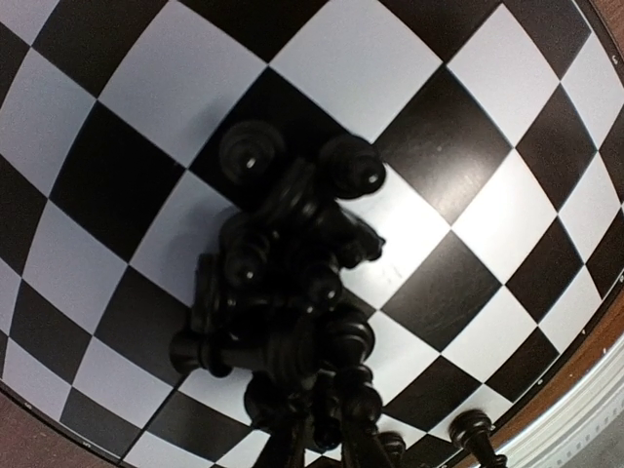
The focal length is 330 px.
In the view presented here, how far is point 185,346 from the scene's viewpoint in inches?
3.11

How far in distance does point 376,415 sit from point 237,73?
8.4 cm

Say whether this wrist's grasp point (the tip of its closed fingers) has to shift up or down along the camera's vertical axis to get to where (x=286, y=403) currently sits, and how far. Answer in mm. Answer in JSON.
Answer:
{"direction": "up", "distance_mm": 17}

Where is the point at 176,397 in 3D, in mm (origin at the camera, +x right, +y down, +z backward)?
(-49, 52, -96)

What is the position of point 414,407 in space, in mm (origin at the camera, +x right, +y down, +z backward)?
(35, 62, -110)

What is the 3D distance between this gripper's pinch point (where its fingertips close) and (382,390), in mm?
23

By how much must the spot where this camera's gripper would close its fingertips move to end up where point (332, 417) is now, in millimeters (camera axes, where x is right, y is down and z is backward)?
(2, -4, 9)

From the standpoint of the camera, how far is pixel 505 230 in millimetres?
91

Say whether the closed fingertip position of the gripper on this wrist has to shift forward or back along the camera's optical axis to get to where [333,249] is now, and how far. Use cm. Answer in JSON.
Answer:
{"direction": "back", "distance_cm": 2.1}

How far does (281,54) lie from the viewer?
0.224 ft

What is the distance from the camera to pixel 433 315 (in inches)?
3.81

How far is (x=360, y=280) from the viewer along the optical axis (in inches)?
3.53

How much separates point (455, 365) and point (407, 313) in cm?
3.4

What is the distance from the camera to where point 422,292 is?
9.3cm

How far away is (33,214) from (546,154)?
0.516ft

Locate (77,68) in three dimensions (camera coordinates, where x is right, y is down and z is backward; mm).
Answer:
(-63, -45, -61)

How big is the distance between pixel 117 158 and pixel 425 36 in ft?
0.277

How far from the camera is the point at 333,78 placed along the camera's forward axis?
7.2 centimetres

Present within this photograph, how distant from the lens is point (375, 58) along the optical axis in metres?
0.071

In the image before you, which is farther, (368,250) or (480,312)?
(480,312)

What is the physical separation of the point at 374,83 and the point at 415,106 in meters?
0.012

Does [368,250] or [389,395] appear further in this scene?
[389,395]

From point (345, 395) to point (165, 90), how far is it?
83mm

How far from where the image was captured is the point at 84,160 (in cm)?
6.9
